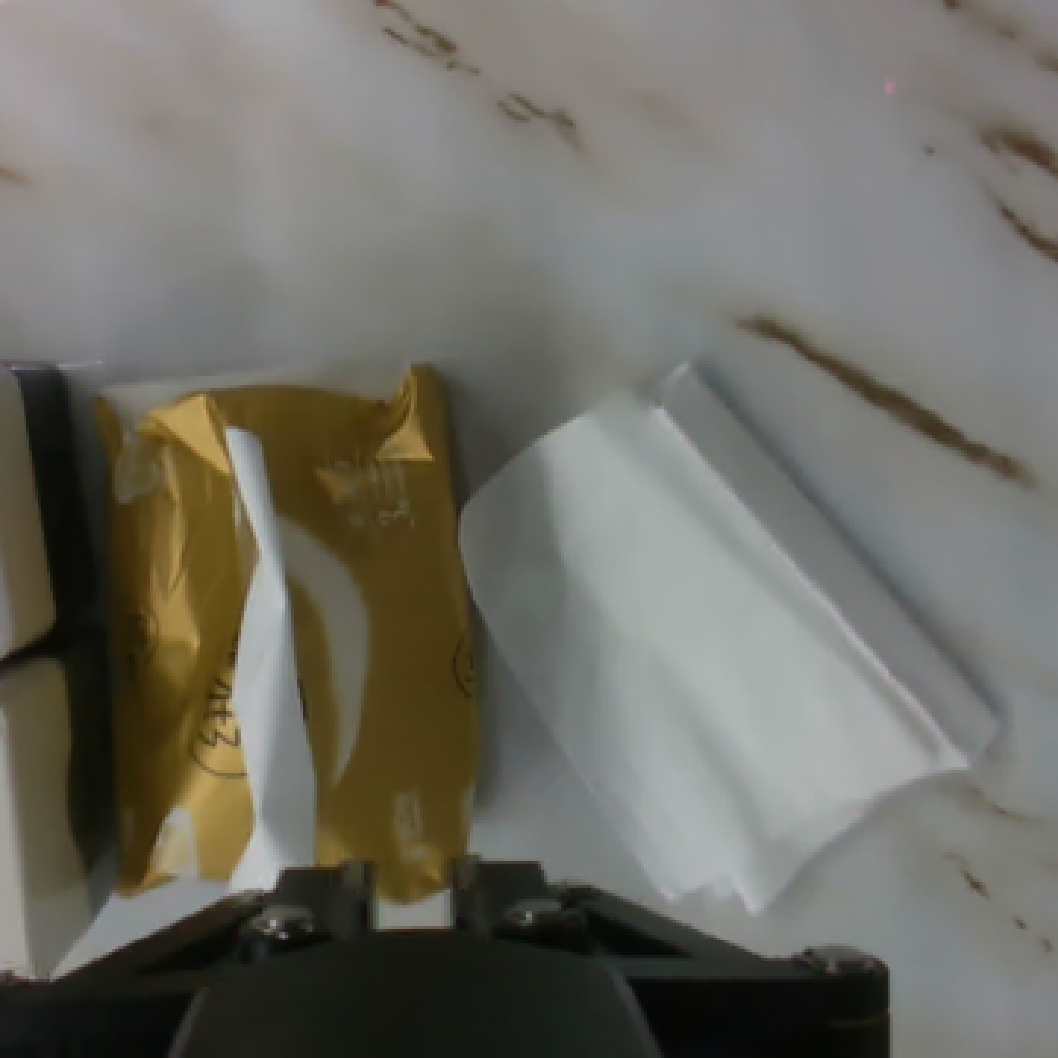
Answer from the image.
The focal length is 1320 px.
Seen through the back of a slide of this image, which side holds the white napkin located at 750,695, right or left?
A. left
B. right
A
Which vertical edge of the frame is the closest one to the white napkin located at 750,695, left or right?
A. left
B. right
B
